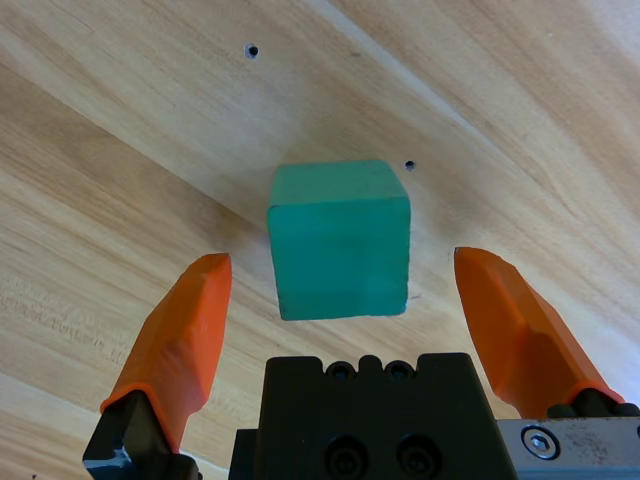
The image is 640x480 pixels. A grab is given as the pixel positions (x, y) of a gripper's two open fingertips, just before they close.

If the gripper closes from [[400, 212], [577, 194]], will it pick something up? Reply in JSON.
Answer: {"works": false, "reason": "finger_hits_object"}

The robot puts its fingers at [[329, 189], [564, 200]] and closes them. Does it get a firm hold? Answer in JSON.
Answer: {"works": false, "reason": "finger_hits_object"}

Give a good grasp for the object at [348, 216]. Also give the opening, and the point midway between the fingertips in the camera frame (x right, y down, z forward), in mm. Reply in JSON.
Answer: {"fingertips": [[249, 226], [424, 219]], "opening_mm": 63, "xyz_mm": [7, -7, 143]}

